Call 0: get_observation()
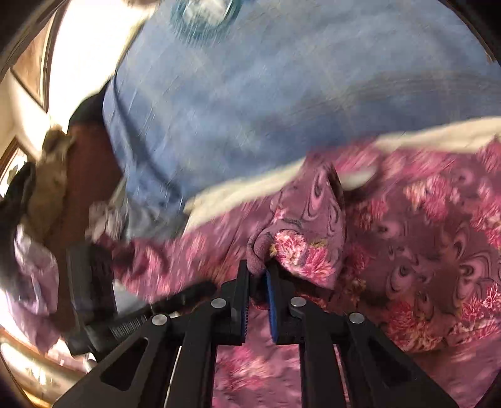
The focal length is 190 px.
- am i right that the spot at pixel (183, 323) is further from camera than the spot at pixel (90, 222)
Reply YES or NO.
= NO.
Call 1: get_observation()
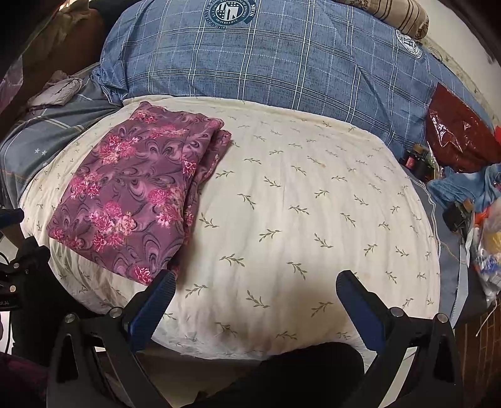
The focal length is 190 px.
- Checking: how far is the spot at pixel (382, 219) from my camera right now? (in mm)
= 254
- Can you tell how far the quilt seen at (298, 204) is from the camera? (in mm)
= 258
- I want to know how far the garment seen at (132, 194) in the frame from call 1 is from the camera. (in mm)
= 189
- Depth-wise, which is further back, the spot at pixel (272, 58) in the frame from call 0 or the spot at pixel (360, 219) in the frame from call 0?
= spot at pixel (272, 58) in the frame from call 0
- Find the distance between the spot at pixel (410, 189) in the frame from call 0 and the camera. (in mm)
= 140
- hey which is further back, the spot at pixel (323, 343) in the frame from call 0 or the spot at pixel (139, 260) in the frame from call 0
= spot at pixel (139, 260) in the frame from call 0
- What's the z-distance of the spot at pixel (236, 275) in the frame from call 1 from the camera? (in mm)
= 202
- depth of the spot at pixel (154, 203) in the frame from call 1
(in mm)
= 188
